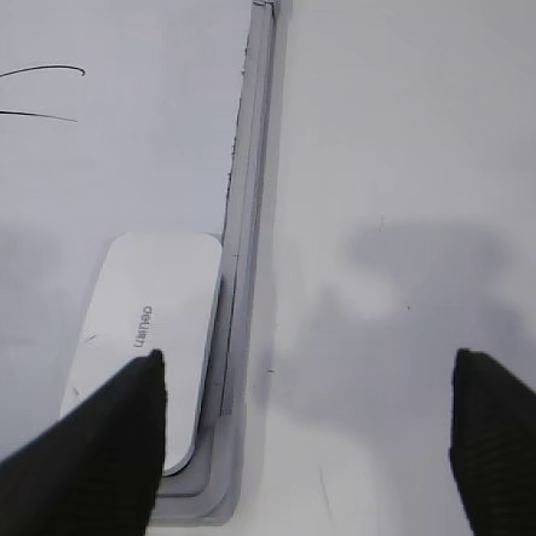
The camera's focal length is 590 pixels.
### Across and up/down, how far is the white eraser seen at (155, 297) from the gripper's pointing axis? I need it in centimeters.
left: 7.4 centimeters; down: 6.6 centimeters

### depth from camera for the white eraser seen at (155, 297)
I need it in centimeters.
30.4 centimeters

